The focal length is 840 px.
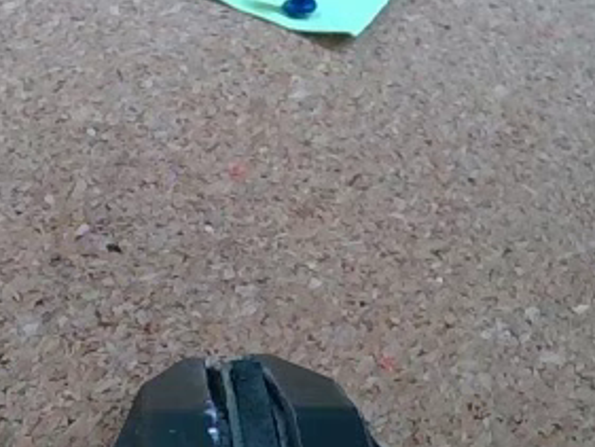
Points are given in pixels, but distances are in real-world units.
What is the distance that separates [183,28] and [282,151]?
43mm

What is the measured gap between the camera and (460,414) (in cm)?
11.8

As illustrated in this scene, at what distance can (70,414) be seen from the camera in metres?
0.103

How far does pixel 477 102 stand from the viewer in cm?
18.1

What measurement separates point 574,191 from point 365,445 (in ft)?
0.329

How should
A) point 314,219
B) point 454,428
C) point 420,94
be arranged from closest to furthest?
1. point 454,428
2. point 314,219
3. point 420,94

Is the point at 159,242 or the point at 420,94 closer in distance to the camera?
the point at 159,242

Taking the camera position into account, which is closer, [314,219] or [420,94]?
[314,219]

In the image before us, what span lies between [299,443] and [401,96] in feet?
0.367

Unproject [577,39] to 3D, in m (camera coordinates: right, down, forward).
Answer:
(0.063, -0.042, 0.212)

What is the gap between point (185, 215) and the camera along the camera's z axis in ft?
0.445

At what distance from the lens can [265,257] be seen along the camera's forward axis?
133mm

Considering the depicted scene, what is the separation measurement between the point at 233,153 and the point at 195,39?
0.124 feet

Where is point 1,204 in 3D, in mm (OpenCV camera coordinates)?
(-47, -3, 127)

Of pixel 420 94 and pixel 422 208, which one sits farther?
pixel 420 94

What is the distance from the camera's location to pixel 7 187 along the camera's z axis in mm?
131

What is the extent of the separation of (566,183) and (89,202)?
0.292 ft

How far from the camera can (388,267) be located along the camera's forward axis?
0.450 ft

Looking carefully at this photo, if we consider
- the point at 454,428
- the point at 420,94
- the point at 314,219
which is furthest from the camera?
the point at 420,94

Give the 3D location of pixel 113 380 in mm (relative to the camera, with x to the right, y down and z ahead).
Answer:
(-25, 21, 108)

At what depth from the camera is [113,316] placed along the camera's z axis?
0.116 meters

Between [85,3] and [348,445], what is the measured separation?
131 millimetres

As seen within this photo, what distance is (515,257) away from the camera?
0.480ft
